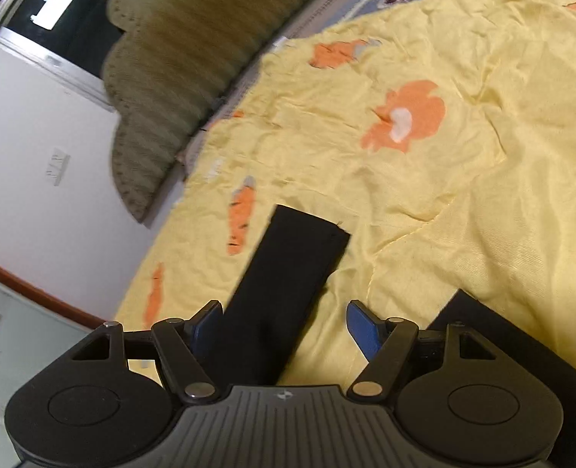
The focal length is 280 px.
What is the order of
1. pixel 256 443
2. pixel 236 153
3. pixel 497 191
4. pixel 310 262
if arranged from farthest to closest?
1. pixel 236 153
2. pixel 310 262
3. pixel 497 191
4. pixel 256 443

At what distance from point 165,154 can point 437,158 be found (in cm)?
126.1

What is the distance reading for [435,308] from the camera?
132 millimetres

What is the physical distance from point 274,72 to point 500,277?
2.216 feet

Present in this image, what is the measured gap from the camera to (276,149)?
1.143ft

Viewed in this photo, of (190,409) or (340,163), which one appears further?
(340,163)

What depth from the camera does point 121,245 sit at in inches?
52.28

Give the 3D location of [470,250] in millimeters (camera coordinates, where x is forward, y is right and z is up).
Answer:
(129, 96, -8)

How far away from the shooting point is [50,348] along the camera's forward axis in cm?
105.6

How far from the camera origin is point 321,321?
0.596ft

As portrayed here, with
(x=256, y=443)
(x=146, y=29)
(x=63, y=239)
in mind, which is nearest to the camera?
(x=256, y=443)

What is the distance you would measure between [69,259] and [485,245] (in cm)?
171.7

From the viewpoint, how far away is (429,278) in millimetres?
142

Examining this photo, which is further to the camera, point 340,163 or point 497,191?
point 340,163

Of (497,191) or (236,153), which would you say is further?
(236,153)

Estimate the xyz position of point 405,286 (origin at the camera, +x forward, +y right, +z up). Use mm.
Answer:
(151, 67, -29)

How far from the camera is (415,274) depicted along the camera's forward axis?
5.87 inches

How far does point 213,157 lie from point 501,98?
55.1 cm

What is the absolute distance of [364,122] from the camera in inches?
10.05

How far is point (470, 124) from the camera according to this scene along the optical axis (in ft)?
0.509

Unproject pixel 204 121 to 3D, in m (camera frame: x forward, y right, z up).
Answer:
(1.196, -0.376, 0.515)

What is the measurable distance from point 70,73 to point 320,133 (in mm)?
1394

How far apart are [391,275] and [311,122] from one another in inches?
9.11
